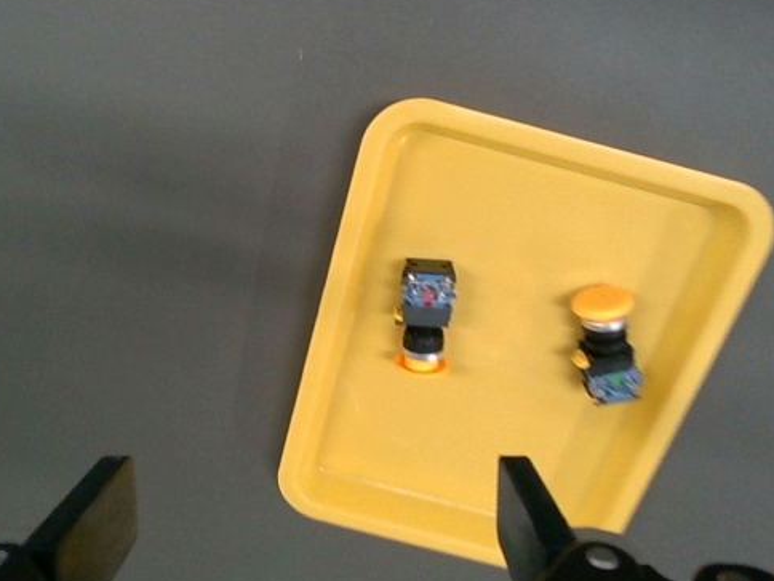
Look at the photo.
The physical width of the yellow tray comes out to 10.4 in.
The distance from the camera to the yellow tray is 16.5 in.
